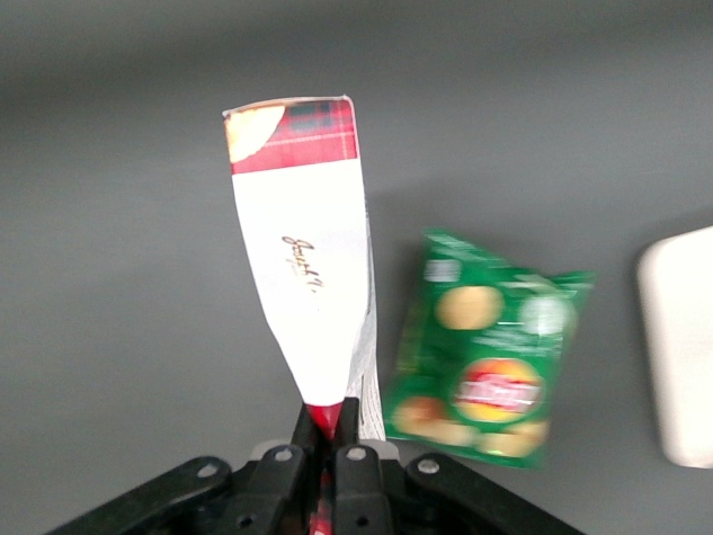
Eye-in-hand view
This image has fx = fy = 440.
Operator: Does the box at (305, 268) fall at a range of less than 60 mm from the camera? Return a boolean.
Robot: False
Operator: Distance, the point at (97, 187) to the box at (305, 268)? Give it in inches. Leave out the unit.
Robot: 14.5
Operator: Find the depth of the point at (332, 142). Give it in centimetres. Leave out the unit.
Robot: 11.4
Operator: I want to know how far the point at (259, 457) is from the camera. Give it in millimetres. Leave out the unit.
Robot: 127
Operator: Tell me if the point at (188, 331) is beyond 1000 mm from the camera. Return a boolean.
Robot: False
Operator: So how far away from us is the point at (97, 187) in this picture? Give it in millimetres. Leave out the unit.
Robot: 402
